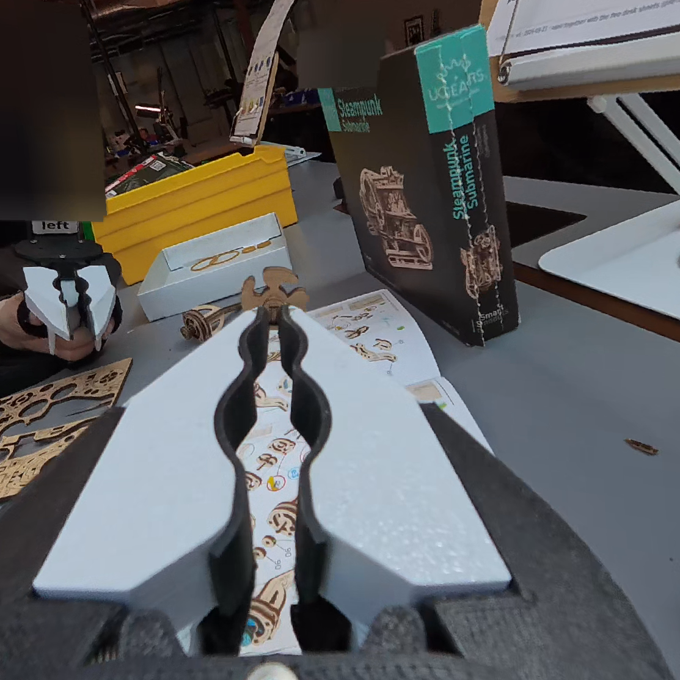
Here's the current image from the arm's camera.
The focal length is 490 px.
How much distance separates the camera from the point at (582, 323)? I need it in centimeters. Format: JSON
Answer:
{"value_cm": 31.9}
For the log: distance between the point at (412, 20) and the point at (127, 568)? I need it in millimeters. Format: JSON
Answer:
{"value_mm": 6046}
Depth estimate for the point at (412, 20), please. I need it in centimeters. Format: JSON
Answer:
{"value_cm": 514.3}
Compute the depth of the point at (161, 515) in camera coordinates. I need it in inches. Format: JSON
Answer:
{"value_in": 2.8}
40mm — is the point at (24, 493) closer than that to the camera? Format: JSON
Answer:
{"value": false}
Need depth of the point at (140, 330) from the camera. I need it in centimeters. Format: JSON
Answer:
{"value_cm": 50.4}
